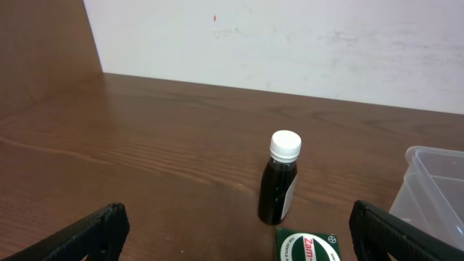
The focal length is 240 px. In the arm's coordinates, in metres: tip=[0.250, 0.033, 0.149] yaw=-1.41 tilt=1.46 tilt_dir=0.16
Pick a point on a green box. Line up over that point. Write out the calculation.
Green box: at (308, 249)
Going straight down, the gripper lands: below the image
Error right in the image ~ 0.080 m
Error up in the image ~ 0.067 m
Image right, in the arm's axes = (cos(yaw), sin(yaw)) = (cos(-1.41), sin(-1.41)) = (0.160, -0.987)
Image up, in the arm's axes = (-sin(yaw), cos(yaw)) = (0.987, 0.160)
Move = error right * image right + error up * image up = 0.080 * (0.160, -0.987) + 0.067 * (0.987, 0.160) = (0.079, -0.068) m
New position = tip + move = (0.250, 0.033) + (0.079, -0.068) = (0.329, -0.035) m
Distance to move = sqrt(0.079**2 + (-0.068)**2) = 0.104 m
Already lined up (within 0.02 m)? 0.104 >= 0.02, so no
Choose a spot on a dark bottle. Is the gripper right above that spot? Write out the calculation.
Dark bottle: at (281, 177)
Going straight down, the gripper lands: below the image
Error right in the image ~ 0.055 m
Error up in the image ~ 0.118 m
Image right, in the arm's axes = (cos(yaw), sin(yaw)) = (cos(-1.41), sin(-1.41)) = (0.160, -0.987)
Image up, in the arm's axes = (-sin(yaw), cos(yaw)) = (0.987, 0.160)
Move = error right * image right + error up * image up = 0.055 * (0.160, -0.987) + 0.118 * (0.987, 0.160) = (0.125, -0.035) m
New position = tip + move = (0.250, 0.033) + (0.125, -0.035) = (0.375, -0.002) m
Distance to move = sqrt(0.125**2 + (-0.035)**2) = 0.130 m
Lined up (within 0.02 m)? 0.130 >= 0.02, so no
